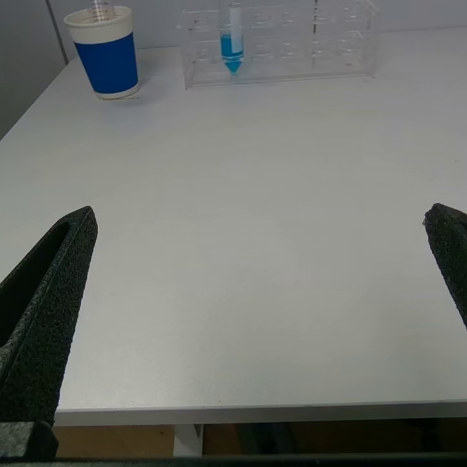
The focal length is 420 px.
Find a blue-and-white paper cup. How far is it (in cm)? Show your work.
Position in the image: (103, 37)
Edges: (79, 56), (134, 50)
Span in pixels = sqrt((134 - 79)^2 + (56 - 50)^2) = 55 px
True span: about 6.3 cm
Depth = focal length * true span / span in pixels = 420 * 6.3 / 55 = 48.1 cm
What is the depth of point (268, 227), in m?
0.318
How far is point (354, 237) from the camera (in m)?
0.303
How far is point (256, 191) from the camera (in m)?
0.354
